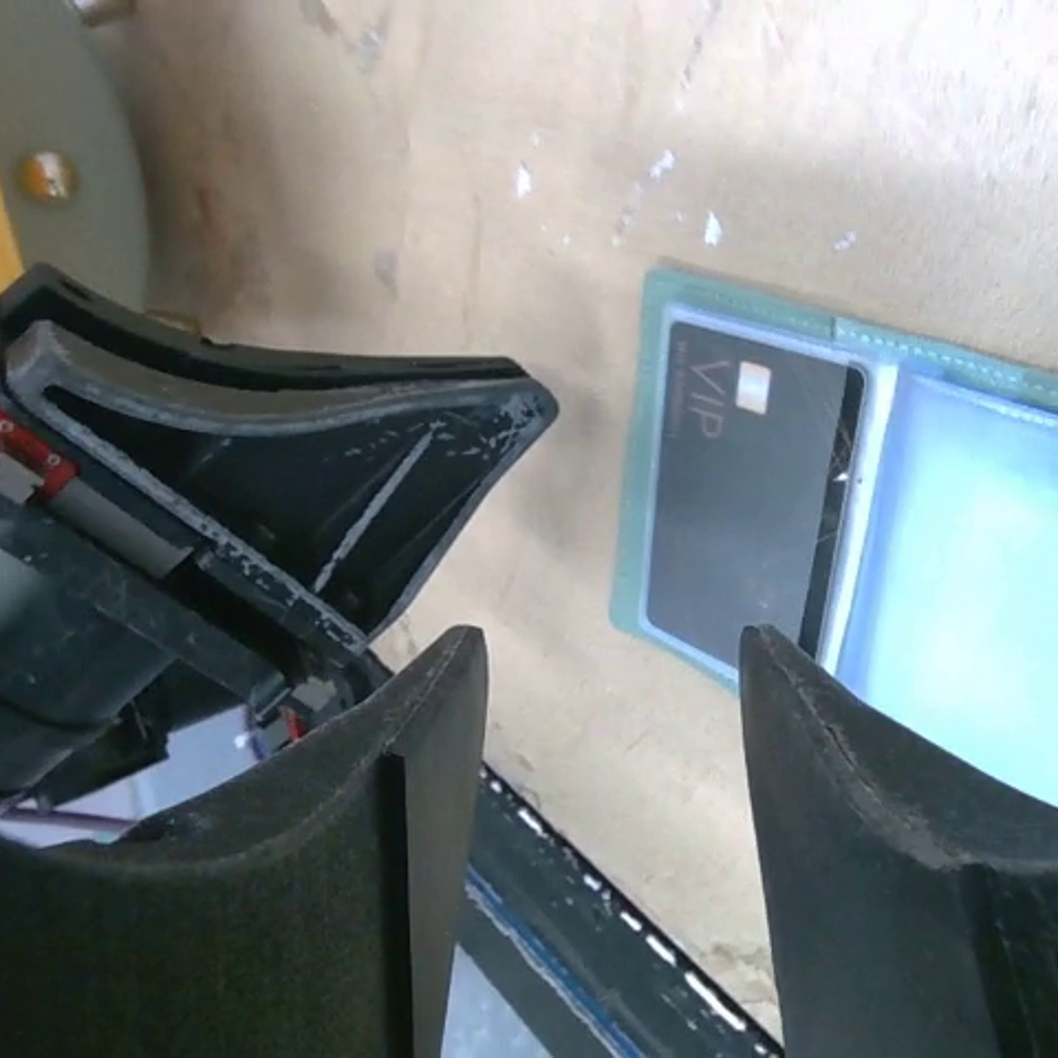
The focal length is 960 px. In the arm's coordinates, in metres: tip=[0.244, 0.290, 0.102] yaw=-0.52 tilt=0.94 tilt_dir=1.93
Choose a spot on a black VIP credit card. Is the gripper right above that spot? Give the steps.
Black VIP credit card: at (763, 406)
Spot straight below the gripper: (897, 522)
Offset right in the picture ≈ -0.036 m
Offset up in the picture ≈ 0.019 m
Picture right, in the arm's axes = (cos(yaw), sin(yaw)) = (cos(-0.52), sin(-0.52)) = (0.868, -0.497)
Picture up, in the arm's axes = (-sin(yaw), cos(yaw)) = (0.497, 0.868)
Move = offset right · picture right + offset up · picture up = -0.036 · (0.868, -0.497) + 0.019 · (0.497, 0.868) = (-0.022, 0.034) m
Target = tip + move = (0.244, 0.290) + (-0.022, 0.034) = (0.222, 0.324) m
Length of the move = √((-0.022)² + 0.034²) = 0.040 m
Lined up (within 0.02 m)? 0.040 ≥ 0.02, so no
